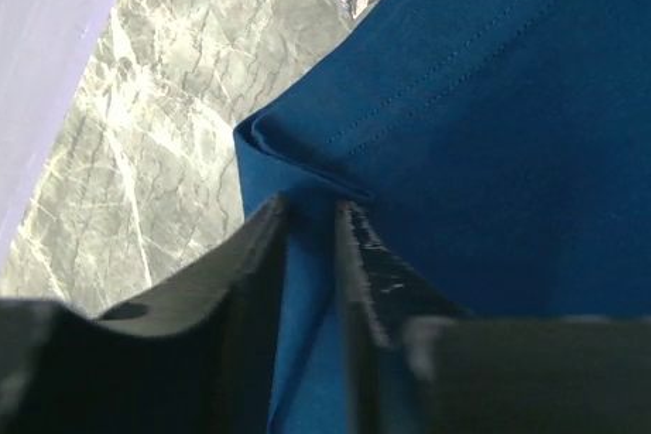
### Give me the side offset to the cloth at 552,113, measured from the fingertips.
right: 0.056 metres

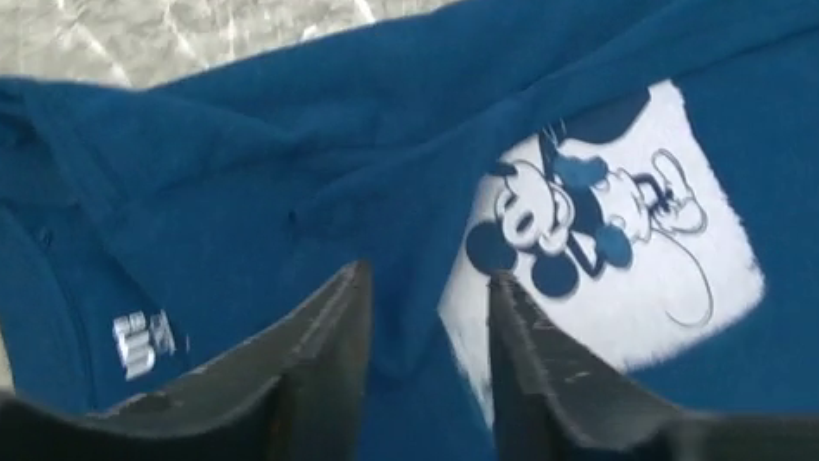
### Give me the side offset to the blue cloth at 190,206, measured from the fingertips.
left: 0.107 metres

